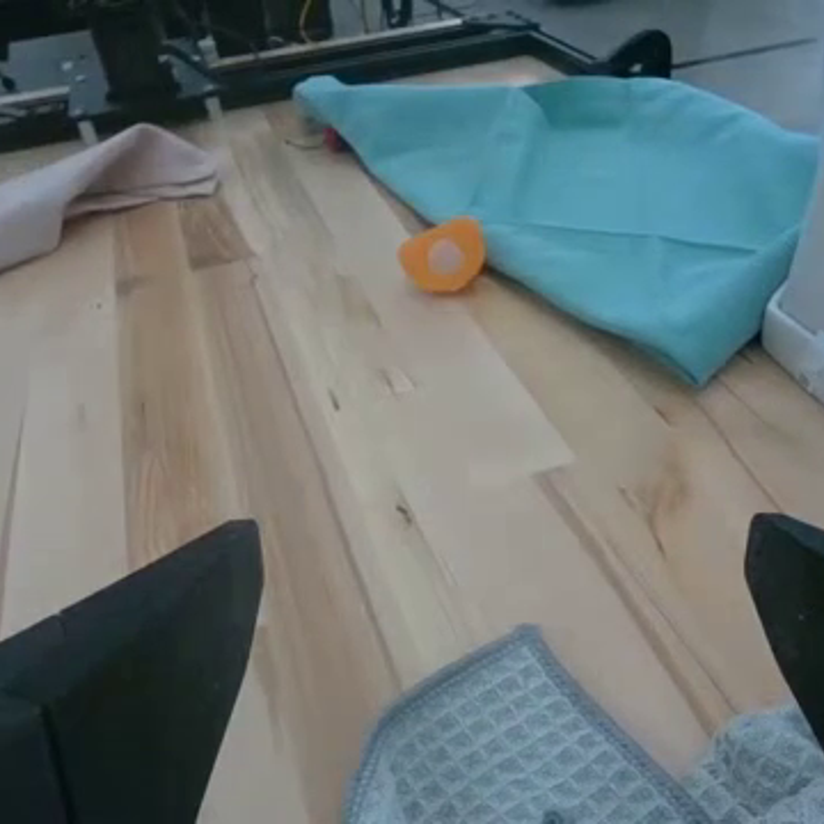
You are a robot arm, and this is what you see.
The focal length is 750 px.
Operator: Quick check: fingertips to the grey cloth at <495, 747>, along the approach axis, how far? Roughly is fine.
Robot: 0.06 m.
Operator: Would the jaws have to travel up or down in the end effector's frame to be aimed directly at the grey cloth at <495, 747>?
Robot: Down.
